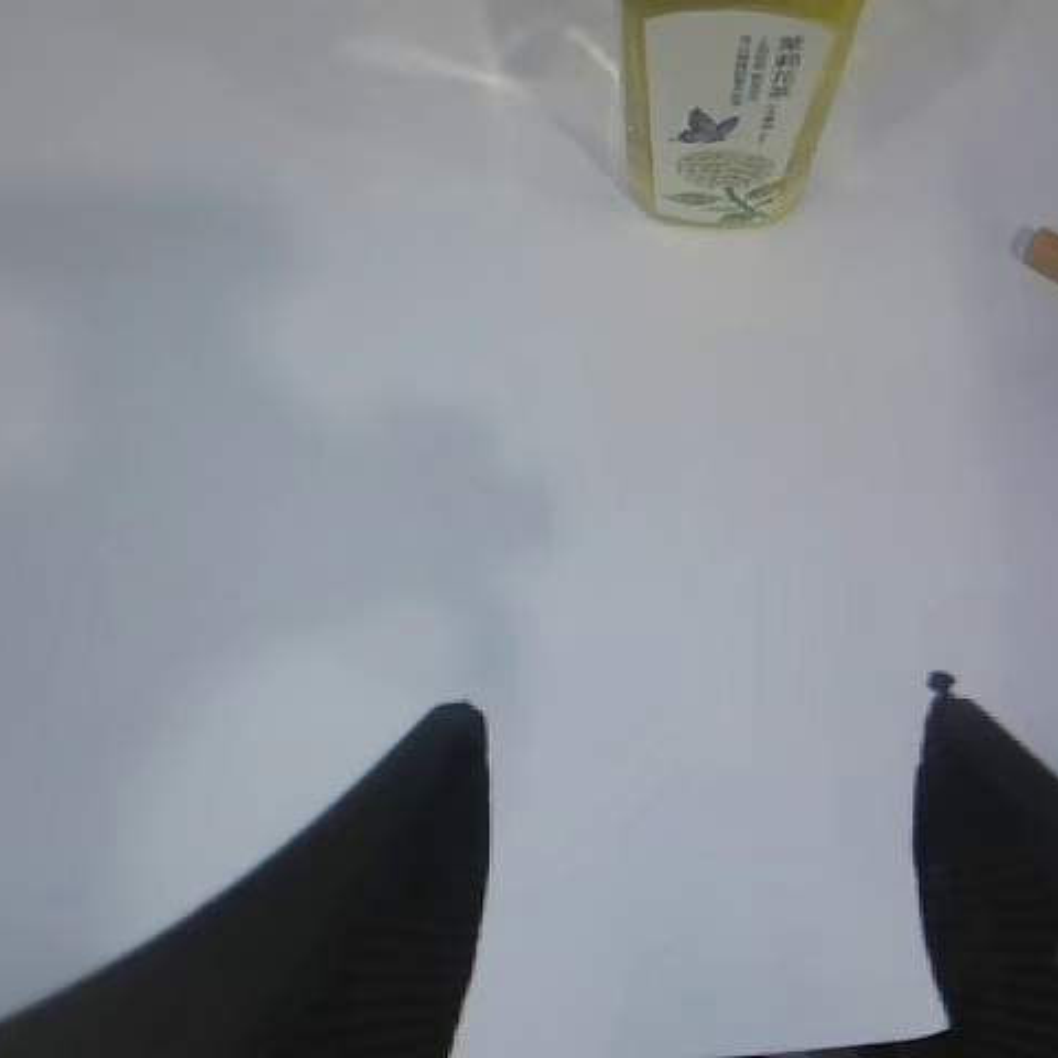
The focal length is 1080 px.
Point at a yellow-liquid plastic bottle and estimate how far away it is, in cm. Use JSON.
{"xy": [732, 78], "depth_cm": 27.0}
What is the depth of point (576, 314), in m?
0.364
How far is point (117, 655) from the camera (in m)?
0.344
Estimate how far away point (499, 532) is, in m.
0.353
